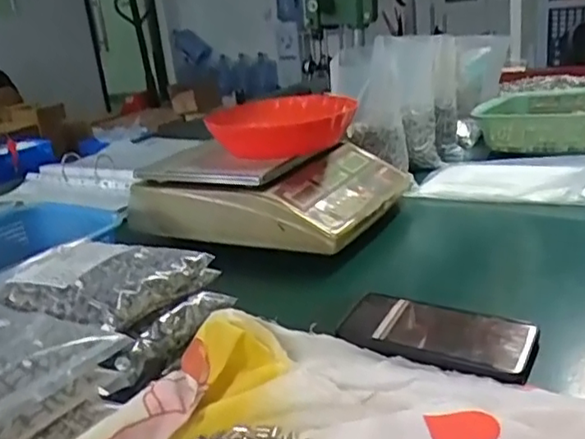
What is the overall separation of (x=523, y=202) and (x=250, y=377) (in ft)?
1.72

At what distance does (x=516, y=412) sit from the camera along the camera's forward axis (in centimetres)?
41.0

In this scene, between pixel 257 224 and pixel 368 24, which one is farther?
pixel 368 24

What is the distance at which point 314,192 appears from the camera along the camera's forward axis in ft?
2.57

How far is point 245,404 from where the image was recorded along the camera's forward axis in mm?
475

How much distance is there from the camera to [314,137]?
81.4 centimetres

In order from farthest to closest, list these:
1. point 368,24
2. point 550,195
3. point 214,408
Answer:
point 368,24
point 550,195
point 214,408

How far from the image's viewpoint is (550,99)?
46.63 inches

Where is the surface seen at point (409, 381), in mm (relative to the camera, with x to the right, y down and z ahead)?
(95, 131, 506)

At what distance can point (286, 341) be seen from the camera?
0.54 metres

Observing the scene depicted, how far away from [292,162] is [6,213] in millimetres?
402

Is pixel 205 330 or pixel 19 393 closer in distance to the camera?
pixel 19 393

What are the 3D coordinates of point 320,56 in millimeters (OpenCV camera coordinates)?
(74, -441, 1691)

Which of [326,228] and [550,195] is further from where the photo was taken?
[550,195]

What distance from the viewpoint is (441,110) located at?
112.8 centimetres

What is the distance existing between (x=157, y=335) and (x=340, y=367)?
15.7cm

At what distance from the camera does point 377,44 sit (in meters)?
1.01

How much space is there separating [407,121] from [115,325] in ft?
2.31

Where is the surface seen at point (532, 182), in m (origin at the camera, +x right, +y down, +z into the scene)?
(0.342, -0.052, 0.893)

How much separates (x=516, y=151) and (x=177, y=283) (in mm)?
747

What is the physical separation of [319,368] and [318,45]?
4.225 ft

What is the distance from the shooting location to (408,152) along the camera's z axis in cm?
102.3

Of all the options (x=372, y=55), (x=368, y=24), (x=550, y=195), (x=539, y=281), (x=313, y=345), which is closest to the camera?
(x=313, y=345)
